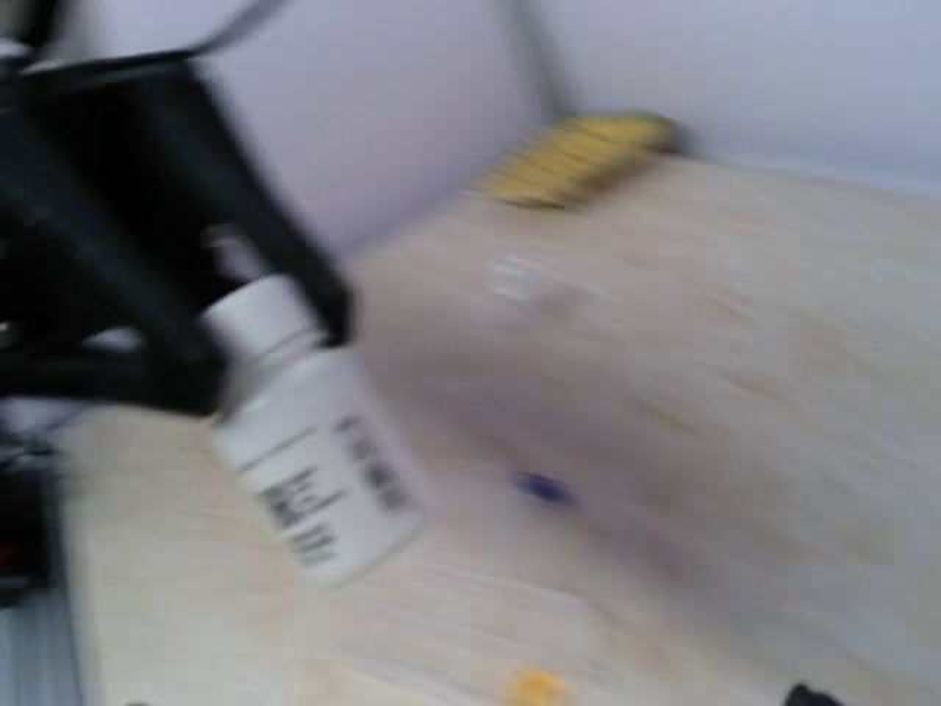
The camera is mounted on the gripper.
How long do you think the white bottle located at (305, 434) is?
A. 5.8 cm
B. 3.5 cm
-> A
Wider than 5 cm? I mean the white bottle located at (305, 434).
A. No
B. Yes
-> A
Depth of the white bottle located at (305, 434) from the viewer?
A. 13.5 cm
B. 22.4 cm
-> A
